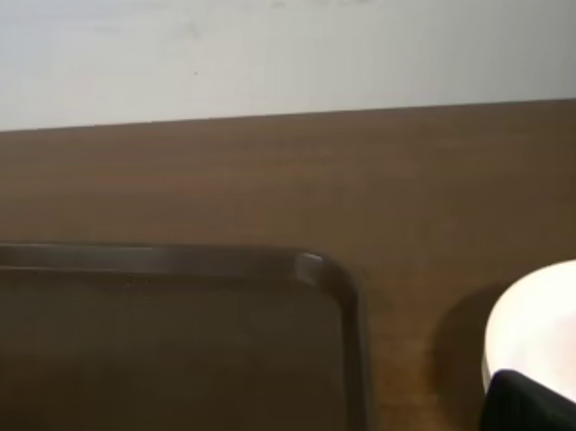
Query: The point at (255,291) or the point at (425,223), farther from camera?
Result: point at (425,223)
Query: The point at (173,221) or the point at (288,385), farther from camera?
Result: point at (173,221)
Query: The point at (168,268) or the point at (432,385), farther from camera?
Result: point at (168,268)
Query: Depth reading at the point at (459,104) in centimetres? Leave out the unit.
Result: 63.9
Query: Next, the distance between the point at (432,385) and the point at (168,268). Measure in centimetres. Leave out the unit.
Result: 18.3
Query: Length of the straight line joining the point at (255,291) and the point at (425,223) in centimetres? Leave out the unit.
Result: 14.4
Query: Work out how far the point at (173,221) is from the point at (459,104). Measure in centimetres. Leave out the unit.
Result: 35.0
